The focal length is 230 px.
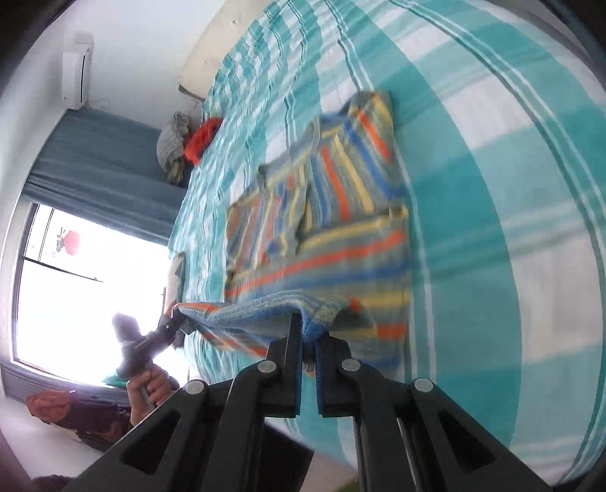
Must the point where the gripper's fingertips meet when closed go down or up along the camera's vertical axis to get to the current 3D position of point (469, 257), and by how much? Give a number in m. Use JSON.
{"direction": "up", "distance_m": 0.038}

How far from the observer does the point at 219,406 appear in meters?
0.063

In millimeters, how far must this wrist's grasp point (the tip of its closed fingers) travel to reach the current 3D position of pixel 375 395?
71

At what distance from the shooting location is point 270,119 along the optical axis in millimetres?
465

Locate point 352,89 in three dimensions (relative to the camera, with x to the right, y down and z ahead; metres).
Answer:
(0.070, -0.253, 0.274)

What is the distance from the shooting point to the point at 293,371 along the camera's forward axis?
0.260ft

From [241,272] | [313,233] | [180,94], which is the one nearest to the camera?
[313,233]

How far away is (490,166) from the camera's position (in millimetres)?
128

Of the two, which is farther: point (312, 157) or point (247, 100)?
point (247, 100)

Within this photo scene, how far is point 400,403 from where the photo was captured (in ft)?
0.202

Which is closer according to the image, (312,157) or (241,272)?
(312,157)

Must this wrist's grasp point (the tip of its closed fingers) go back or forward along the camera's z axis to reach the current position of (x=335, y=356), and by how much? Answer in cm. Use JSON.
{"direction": "back", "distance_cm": 4.1}

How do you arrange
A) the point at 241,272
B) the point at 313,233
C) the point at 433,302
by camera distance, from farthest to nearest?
the point at 241,272
the point at 313,233
the point at 433,302

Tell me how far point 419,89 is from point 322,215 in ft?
0.644

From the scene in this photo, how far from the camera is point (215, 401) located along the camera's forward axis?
0.211ft

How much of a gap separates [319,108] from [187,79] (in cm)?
184.2

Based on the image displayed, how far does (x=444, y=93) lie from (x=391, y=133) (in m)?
0.080

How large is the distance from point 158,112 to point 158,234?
134.4 cm

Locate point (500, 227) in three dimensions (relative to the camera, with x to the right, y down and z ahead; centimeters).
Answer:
(14.1, -2.3, 12.2)

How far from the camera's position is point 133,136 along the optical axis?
5.815 ft

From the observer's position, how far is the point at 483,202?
134mm

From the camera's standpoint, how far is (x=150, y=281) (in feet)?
6.480

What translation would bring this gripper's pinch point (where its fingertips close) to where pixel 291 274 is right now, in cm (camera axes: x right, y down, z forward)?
(-1.8, -1.7, 16.1)

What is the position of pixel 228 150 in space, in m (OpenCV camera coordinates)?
(-0.272, -0.387, 0.734)

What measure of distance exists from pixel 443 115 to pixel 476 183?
0.082m

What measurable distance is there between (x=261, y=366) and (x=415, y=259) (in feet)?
0.492

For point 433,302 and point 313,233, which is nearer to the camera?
point 433,302
